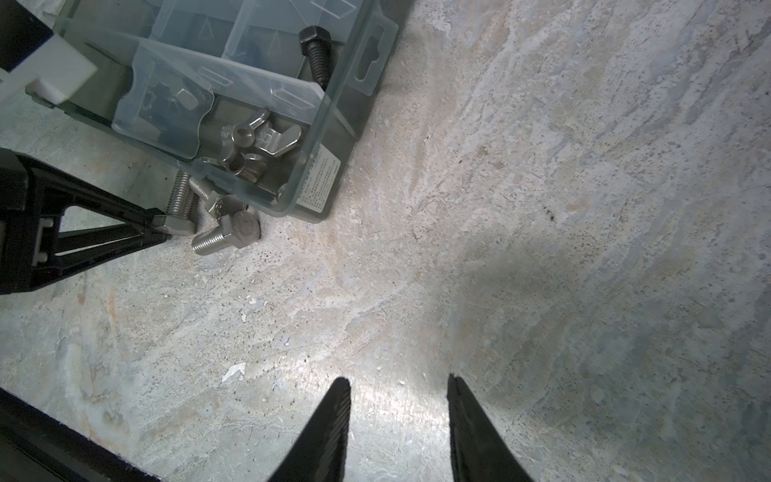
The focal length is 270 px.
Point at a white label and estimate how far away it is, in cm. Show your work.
Pixel: (319, 181)
Opposite edges: (308, 208), (331, 153)
Size in the image = sqrt((331 - 308)^2 + (208 - 153)^2) = 60 px
Physical size ≈ 3.5 cm
Distance from the camera = focal length * physical size / size in the image = 270 * 3.5 / 60 = 15.8 cm
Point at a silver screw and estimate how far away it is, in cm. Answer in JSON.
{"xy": [237, 233], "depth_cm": 18.5}
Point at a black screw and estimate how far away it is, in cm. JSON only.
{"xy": [314, 37], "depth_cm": 18.9}
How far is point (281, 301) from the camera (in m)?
0.191
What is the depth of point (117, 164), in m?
0.263
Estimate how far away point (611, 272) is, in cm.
14.1
